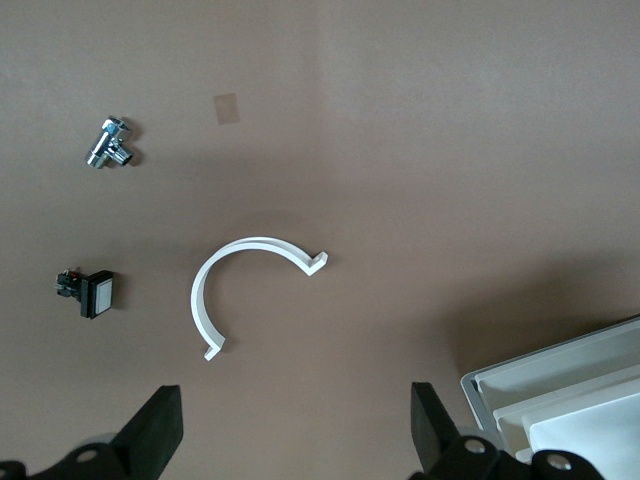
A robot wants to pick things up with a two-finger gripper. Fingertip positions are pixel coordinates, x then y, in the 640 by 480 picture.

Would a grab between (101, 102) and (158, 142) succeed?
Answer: No

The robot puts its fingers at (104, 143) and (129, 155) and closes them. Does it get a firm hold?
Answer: No

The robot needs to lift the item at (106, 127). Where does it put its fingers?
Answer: [[92, 133], [140, 165]]

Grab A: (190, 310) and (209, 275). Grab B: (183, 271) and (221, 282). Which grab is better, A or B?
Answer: B

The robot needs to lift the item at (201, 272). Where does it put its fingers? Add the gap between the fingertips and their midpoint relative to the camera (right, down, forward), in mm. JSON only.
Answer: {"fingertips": [[206, 248], [224, 266]], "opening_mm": 30, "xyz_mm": [-126, 15, 453]}

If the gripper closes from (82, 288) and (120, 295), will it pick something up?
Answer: Yes

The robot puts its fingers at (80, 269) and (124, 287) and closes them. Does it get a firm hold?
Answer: Yes

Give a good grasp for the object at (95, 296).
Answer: [[77, 287], [124, 298]]

